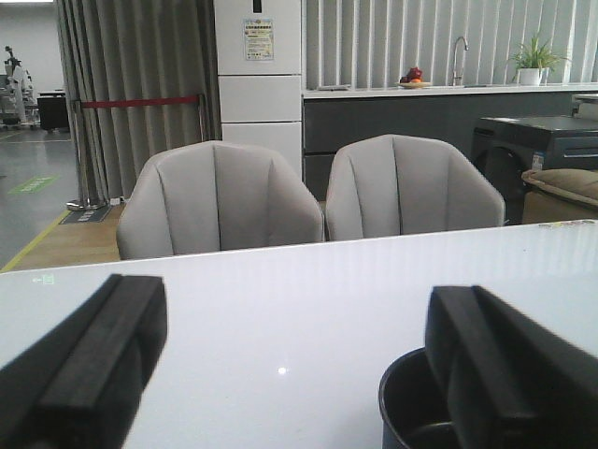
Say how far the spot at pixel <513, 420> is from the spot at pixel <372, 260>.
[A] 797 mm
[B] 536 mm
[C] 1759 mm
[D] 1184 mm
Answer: A
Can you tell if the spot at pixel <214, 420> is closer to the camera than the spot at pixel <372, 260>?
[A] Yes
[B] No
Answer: A
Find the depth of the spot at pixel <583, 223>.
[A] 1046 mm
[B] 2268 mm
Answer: A
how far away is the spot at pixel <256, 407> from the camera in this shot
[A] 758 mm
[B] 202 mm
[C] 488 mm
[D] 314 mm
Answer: C
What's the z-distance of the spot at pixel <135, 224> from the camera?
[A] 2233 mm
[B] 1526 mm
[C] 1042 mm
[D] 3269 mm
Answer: C
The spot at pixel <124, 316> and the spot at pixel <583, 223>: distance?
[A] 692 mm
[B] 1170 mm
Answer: B
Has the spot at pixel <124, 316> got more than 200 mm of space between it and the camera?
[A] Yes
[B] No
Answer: B
